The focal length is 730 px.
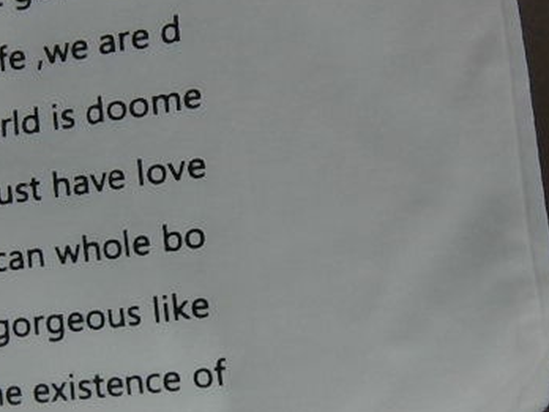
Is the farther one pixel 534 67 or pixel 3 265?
pixel 3 265

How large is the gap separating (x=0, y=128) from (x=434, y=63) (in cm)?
14.5

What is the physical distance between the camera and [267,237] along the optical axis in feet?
0.760

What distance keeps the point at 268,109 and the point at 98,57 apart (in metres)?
0.060

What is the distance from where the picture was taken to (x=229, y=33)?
239 mm

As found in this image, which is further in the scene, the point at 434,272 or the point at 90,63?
the point at 90,63

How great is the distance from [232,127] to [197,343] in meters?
0.070

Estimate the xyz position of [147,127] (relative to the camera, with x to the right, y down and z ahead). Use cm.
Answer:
(-4.2, -2.6, 24.2)

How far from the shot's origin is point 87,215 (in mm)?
243

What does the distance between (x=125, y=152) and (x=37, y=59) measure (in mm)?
45

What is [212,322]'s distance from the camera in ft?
0.763

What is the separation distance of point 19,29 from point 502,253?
175mm

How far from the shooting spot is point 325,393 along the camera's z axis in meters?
0.225

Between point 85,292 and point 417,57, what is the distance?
13.0cm

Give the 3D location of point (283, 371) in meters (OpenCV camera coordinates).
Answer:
(0.003, 0.052, 0.227)

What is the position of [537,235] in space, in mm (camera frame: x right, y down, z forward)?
(79, 9, 218)

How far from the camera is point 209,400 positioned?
23.0 cm

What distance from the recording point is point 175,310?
0.235 metres

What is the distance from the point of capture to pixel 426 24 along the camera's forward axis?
8.98 inches

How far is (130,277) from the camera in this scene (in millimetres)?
239
